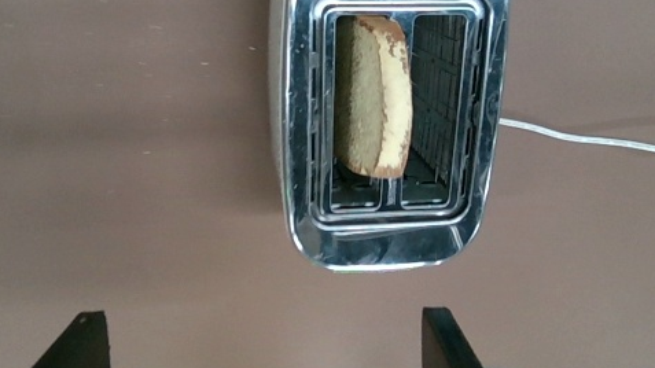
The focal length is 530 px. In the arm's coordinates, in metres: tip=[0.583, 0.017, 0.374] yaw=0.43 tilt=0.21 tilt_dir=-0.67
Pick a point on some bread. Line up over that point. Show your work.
Bread: pixel (372, 74)
Where the gripper would land: (249, 72)
Offset right in the image ≈ 0.078 m
Offset up in the image ≈ 0.036 m
Image right, in the arm's axes = (cos(yaw), sin(yaw)) = (cos(0.43), sin(0.43)) = (0.909, 0.417)
Image up, in the arm's axes = (-sin(yaw), cos(yaw)) = (-0.417, 0.909)
Move = offset right × image right + offset up × image up = 0.078 × (0.909, 0.417) + 0.036 × (-0.417, 0.909) = (0.056, 0.065) m
Target = tip + move = (0.583, 0.017) + (0.056, 0.065) = (0.639, 0.082) m
Distance to move = √(0.056² + 0.065²) = 0.086 m
Lined up before the move (within 0.02 m)? 0.086 ≥ 0.02, so no
